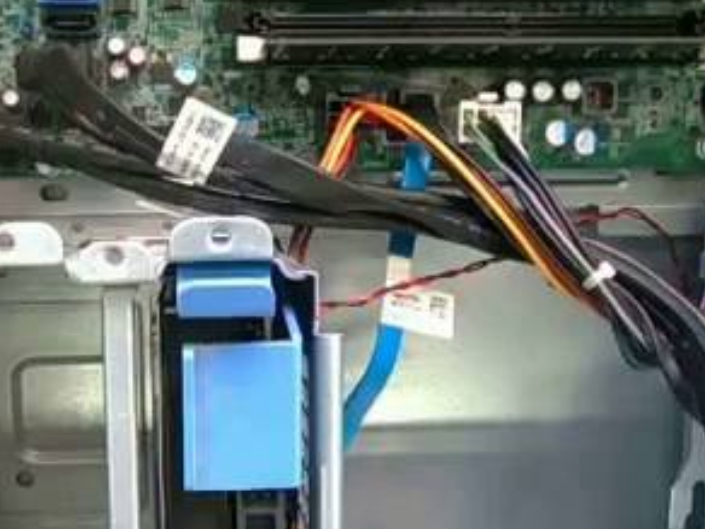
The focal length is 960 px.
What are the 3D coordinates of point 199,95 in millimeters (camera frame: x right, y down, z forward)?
(-47, -51, 294)

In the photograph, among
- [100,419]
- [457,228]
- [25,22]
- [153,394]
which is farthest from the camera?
[100,419]

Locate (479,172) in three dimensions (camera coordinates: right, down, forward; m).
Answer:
(0.033, -0.024, 0.263)

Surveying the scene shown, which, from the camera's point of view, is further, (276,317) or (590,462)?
(590,462)

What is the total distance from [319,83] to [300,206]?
6.8 centimetres

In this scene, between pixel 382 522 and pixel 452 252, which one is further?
pixel 382 522

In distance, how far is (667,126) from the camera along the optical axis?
1.062ft

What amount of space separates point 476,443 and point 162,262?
0.204 m

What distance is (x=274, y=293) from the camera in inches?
6.77

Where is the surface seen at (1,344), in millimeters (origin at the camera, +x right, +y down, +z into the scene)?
(-116, 26, 304)

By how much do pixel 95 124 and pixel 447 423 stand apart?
0.166 metres

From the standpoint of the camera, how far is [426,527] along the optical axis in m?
0.337

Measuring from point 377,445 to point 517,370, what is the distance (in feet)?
0.180

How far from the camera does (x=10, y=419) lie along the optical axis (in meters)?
0.305

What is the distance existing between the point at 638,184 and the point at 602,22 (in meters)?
0.056

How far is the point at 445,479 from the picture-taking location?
13.28 inches

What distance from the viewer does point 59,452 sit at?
309 millimetres

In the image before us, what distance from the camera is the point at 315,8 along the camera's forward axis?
294mm

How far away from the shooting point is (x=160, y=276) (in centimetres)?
16.0

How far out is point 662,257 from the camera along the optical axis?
1.098 ft

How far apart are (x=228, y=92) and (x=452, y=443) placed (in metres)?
0.142

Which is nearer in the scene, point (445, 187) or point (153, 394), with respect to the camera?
point (153, 394)

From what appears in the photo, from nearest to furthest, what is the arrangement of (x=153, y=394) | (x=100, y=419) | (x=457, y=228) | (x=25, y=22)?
(x=153, y=394) → (x=457, y=228) → (x=25, y=22) → (x=100, y=419)
